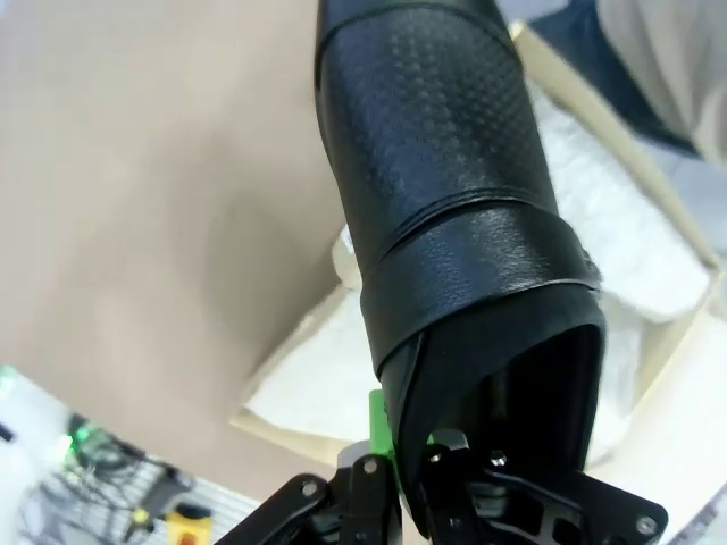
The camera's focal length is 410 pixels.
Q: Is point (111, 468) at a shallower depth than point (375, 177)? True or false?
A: false
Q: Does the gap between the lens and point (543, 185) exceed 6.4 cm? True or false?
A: true
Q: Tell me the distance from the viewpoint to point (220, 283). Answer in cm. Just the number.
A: 37.7
